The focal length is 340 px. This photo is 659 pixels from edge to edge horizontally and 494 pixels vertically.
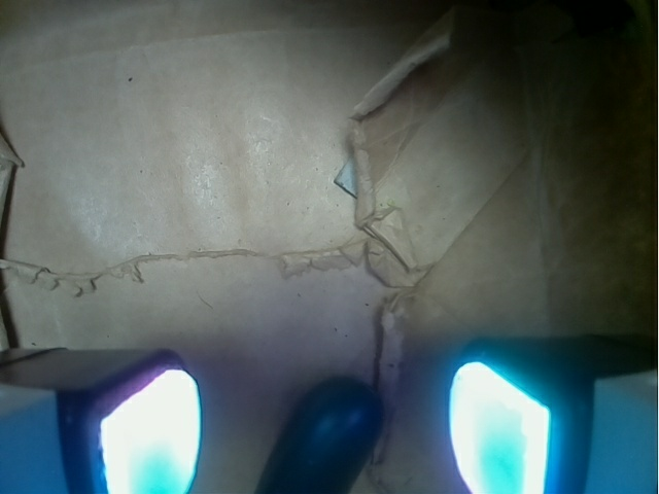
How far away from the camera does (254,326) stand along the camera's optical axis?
9.8 cm

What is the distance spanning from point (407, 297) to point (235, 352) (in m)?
0.05

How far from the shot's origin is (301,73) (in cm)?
9.2

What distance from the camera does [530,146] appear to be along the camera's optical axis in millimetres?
98

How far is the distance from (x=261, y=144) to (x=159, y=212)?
35 millimetres

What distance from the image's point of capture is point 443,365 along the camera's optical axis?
0.318 ft

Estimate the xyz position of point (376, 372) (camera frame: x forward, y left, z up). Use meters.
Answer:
(0.098, -0.018, -0.035)

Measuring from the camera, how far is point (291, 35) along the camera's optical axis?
0.299 feet

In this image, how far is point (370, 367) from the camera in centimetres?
9.9

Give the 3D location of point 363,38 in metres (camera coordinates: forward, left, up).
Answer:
(0.093, -0.014, 0.060)

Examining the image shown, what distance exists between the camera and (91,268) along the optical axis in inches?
3.70

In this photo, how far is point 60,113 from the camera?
0.296 feet

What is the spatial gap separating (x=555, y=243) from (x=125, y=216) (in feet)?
0.41

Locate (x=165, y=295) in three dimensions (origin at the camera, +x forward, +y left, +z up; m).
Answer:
(0.096, 0.042, -0.013)

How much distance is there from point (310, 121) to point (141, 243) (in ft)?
0.19

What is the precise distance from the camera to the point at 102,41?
9.0cm

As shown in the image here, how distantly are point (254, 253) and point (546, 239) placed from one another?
0.09 m

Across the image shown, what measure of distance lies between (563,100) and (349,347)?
98 millimetres
